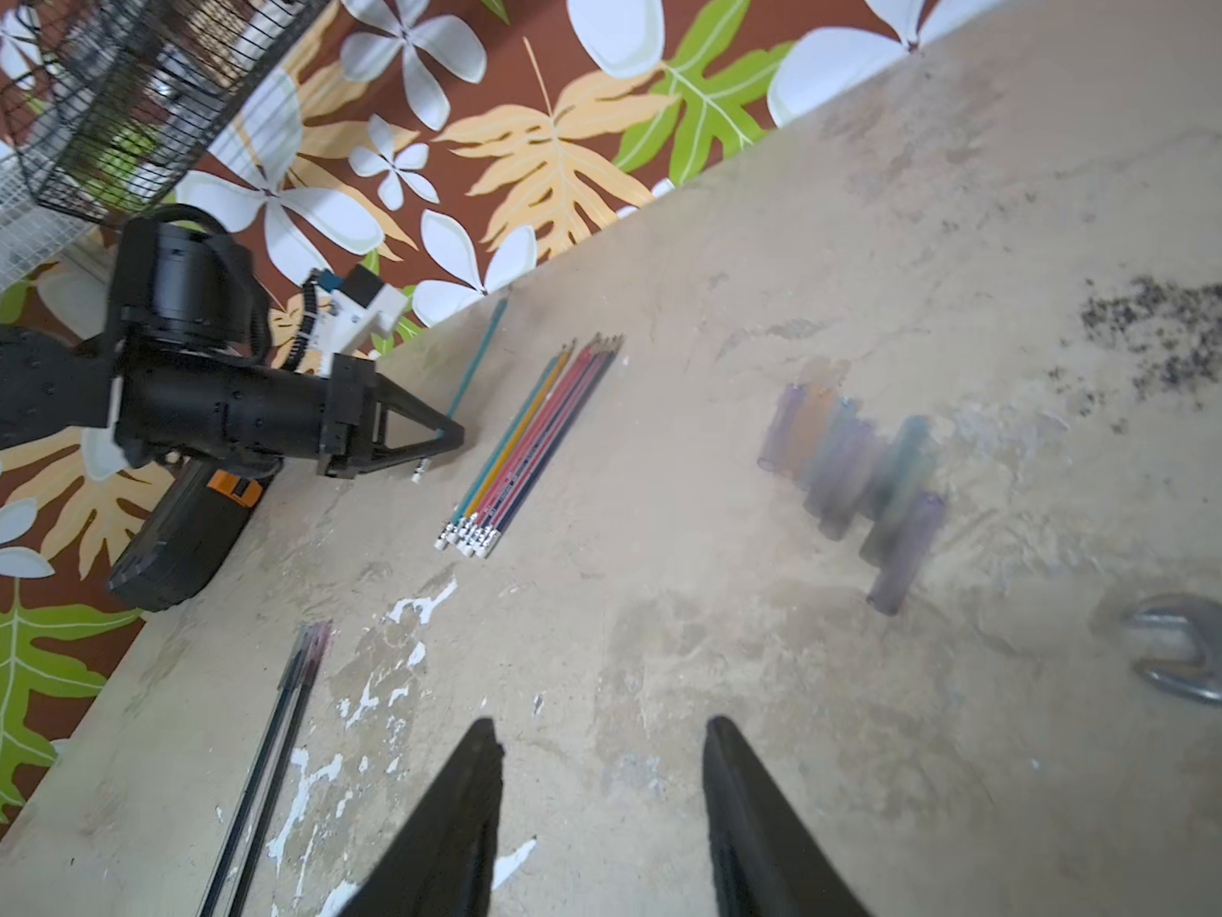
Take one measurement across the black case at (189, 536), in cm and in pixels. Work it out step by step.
Physical span ≈ 10.8 cm
Endpoints: (153, 512), (224, 560)
Span in pixels = √((224 - 153)² + (560 - 512)²) = 86 px
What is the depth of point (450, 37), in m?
0.492
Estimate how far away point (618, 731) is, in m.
0.226
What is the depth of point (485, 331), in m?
0.579
